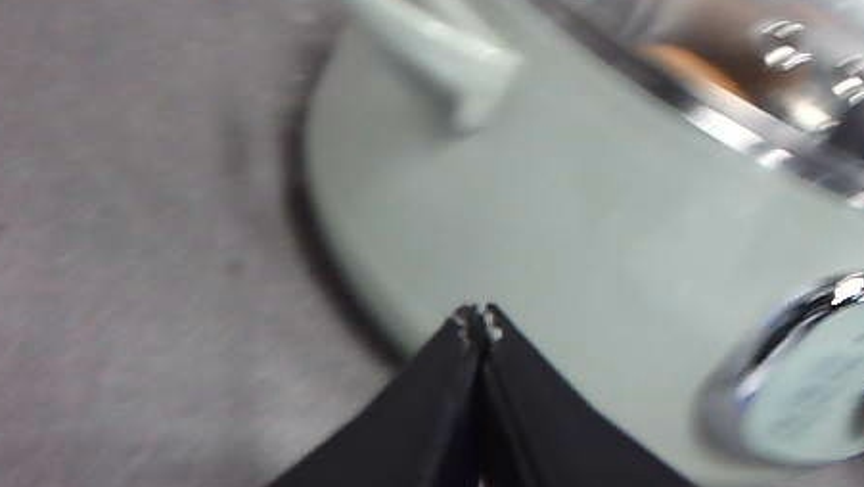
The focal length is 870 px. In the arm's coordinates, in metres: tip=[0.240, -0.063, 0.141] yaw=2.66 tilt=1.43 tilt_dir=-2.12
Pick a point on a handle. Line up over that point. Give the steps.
Handle: at (416, 33)
Spot straight below the gripper: below the picture
Offset right in the picture: about -0.018 m
Offset up in the picture: about 0.105 m
Picture right, in the arm's axes = (cos(yaw), sin(yaw)) = (cos(2.66), sin(2.66)) = (-0.886, 0.463)
Picture up, in the arm's axes = (-sin(yaw), cos(yaw)) = (-0.463, -0.886)
Move = offset right * picture right + offset up * picture up = -0.018 * (-0.886, 0.463) + 0.105 * (-0.463, -0.886) = (-0.033, -0.101) m
Goal = tip + move = (0.240, -0.063) + (-0.033, -0.101) = (0.207, -0.164) m
Distance to move = sqrt((-0.033)^2 + (-0.101)^2) = 0.106 m
Lined up to begin with (within 0.02 m)? 0.106 >= 0.02, so no
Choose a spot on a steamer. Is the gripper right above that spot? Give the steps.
Steamer: at (579, 215)
Spot straight below the gripper: below the picture
Offset right in the picture: about 0.040 m
Offset up in the picture: about 0.090 m
Picture right, in the arm's axes = (cos(yaw), sin(yaw)) = (cos(2.66), sin(2.66)) = (-0.886, 0.463)
Picture up, in the arm's axes = (-sin(yaw), cos(yaw)) = (-0.463, -0.886)
Move = offset right * picture right + offset up * picture up = 0.040 * (-0.886, 0.463) + 0.090 * (-0.463, -0.886) = (-0.077, -0.061) m
Goal = tip + move = (0.240, -0.063) + (-0.077, -0.061) = (0.163, -0.124) m
Distance to move = sqrt((-0.077)^2 + (-0.061)^2) = 0.098 m
Lined up (within 0.02 m)? 0.098 >= 0.02, so no
